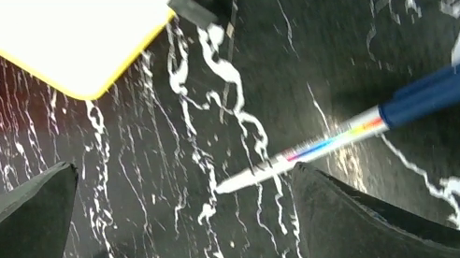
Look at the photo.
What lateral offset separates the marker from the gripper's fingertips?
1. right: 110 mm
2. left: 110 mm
1
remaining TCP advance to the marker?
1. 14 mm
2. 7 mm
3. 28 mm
3
